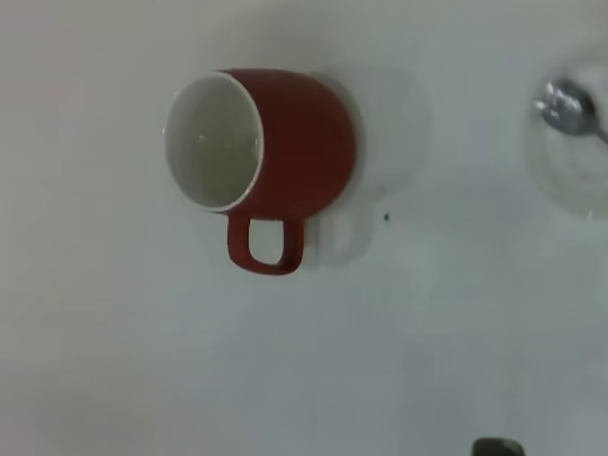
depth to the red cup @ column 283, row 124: 44.8 centimetres.
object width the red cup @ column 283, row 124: 10.7 centimetres.
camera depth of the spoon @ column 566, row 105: 43.6 centimetres.
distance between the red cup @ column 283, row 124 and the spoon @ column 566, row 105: 15.3 centimetres.
